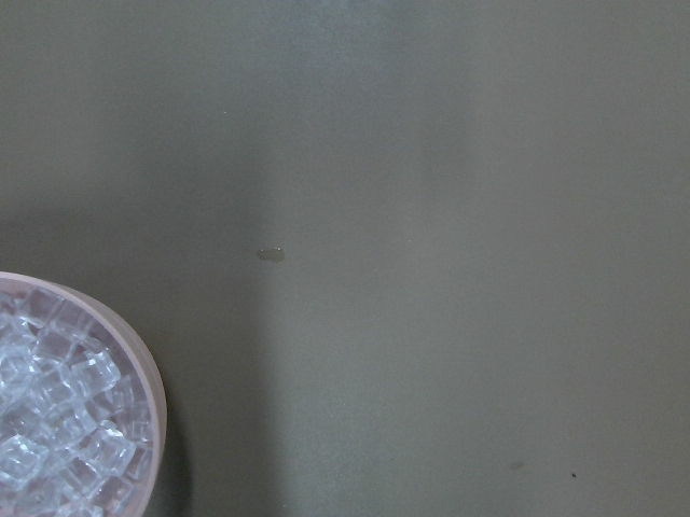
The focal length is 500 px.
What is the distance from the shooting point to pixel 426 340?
1.291ft

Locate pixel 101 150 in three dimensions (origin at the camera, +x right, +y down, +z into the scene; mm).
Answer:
(-188, -82, 384)

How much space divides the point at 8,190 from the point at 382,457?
35.7 centimetres

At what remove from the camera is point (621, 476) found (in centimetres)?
40.0

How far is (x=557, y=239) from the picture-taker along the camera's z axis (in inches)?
15.56

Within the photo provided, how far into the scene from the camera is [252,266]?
388mm

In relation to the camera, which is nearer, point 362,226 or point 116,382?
point 116,382

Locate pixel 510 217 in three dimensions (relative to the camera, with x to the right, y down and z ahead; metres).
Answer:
(0.130, -0.032, 0.394)

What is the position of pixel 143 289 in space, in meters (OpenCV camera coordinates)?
(-0.157, 0.025, 0.386)

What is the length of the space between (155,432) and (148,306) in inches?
4.67

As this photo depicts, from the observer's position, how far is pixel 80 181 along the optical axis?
0.38 m

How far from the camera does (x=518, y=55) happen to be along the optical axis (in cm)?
39.3

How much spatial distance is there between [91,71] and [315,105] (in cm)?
17.4

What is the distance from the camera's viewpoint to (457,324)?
394 millimetres

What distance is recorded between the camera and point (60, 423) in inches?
12.86

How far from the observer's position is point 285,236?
38.9 cm

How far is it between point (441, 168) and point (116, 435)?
30.3 centimetres

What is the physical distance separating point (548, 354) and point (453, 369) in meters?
0.08

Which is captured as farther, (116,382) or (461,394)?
(461,394)

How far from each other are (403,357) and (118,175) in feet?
0.86

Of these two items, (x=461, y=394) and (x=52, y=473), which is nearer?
(x=52, y=473)
